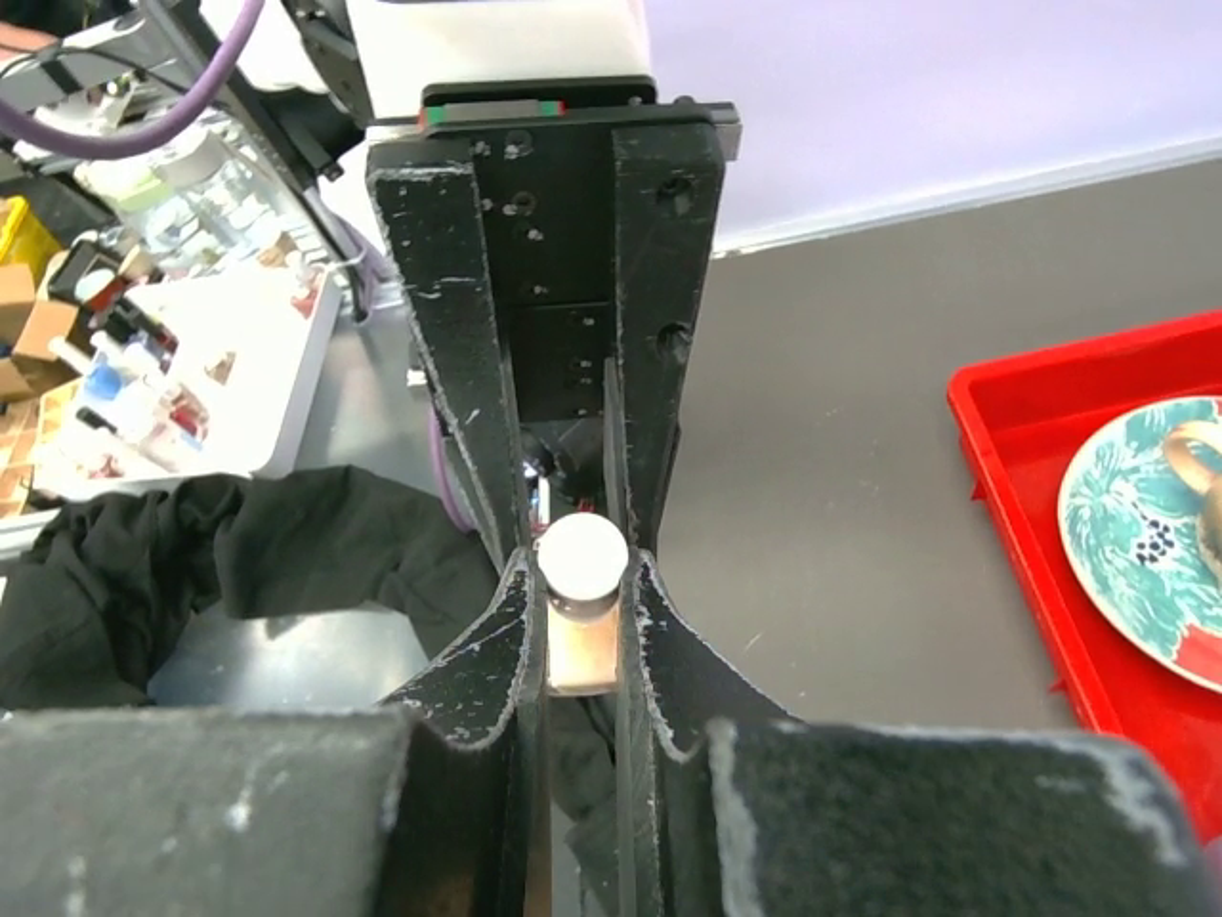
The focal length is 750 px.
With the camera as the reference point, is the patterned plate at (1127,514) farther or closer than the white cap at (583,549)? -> Farther
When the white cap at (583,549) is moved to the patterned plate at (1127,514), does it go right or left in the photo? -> Right
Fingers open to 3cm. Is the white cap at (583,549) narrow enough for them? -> Yes
